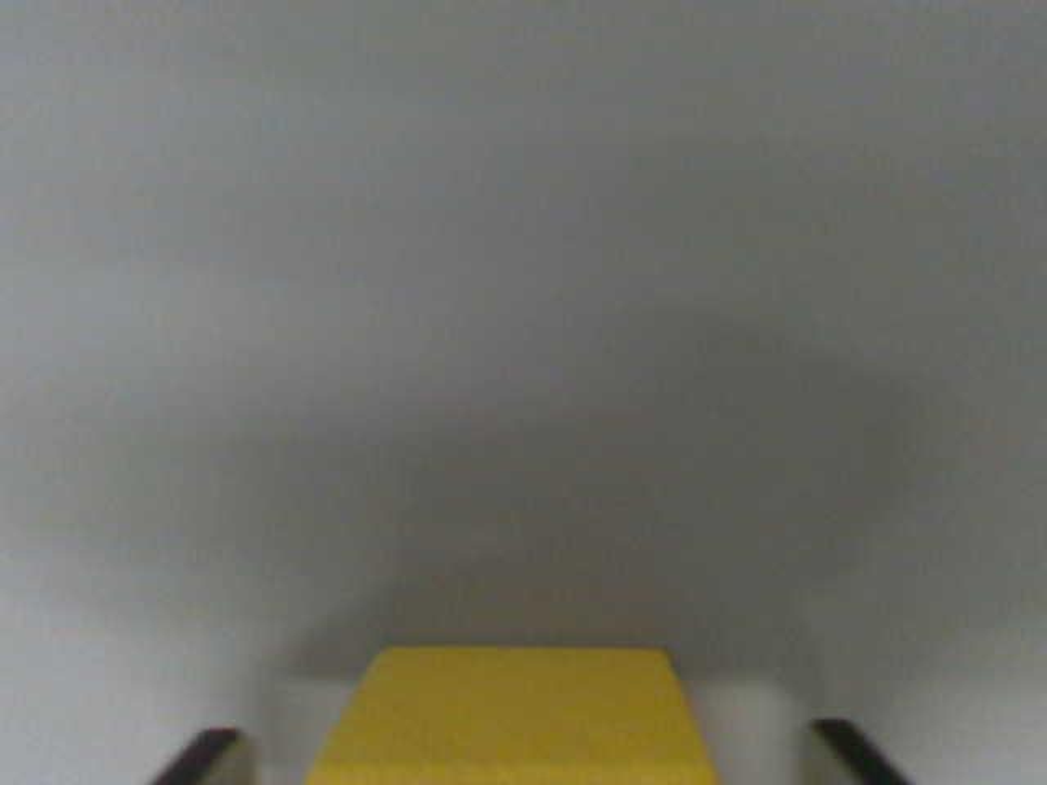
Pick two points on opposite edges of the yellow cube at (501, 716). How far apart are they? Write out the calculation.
Physical span ≈ 4.1 cm
Opposite edges: (342, 716), (689, 716)
Span in the image = 689 - 342 = 347 px
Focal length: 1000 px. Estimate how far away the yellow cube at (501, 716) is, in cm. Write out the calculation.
Depth = focal length × physical span / span in the image = 1000 × 4.1 / 347 = 11.8 cm
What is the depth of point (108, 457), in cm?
14.5
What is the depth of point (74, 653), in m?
0.147
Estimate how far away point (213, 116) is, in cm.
14.2
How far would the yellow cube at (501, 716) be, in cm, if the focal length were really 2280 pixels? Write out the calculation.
Depth = focal length × physical span / span in the image = 2280 × 4.1 / 347 = 26.9 cm
